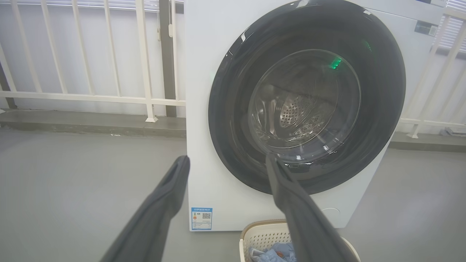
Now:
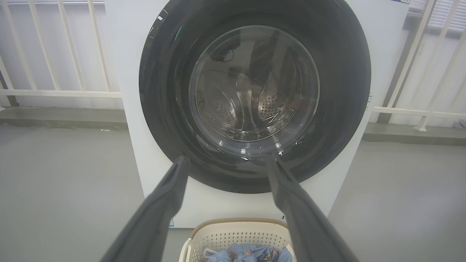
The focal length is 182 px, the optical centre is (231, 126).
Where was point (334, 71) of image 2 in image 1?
[375, 90]
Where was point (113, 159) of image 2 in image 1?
[131, 165]
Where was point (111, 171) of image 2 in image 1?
[131, 177]
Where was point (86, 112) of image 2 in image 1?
[93, 117]
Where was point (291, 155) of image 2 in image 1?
[330, 161]
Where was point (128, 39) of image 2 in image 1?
[203, 55]
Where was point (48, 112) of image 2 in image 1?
[52, 116]
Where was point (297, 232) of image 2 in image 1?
on the gripper
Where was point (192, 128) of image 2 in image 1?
[245, 137]
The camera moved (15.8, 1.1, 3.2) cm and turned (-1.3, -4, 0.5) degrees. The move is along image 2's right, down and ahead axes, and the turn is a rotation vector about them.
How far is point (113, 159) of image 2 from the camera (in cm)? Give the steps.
Same point in image 1: (131, 165)
Lens distortion: small
Without the rotation = (131, 165) rotated by (1.3, 4, -0.5) degrees = (148, 160)
Disparity in x = 148 − 113 = 35 px
Pixels from centre = 148 − 231 = -83 px
Depth = (focal length × move right − pixels from centre × move ahead) ÷ disparity = (182 × 15.8 − (-83) × 3.2) ÷ 35 = (2875.6 − (-265.6)) ÷ 35 = 3141.2 ÷ 35 = 89.7 cm
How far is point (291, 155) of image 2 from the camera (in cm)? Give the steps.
Same point in image 1: (330, 161)
Lens distortion: small
Without the rotation = (330, 161) rotated by (1.3, 4, -0.5) degrees = (347, 157)
Disparity in x = 347 − 291 = 56 px
Pixels from centre = 347 − 231 = 116 px
Depth = (focal length × move right − pixels from centre × move ahead) ÷ disparity = (182 × 15.8 − 116 × 3.2) ÷ 56 = (2875.6 − 371.2) ÷ 56 = 2504.4 ÷ 56 = 44.7 cm
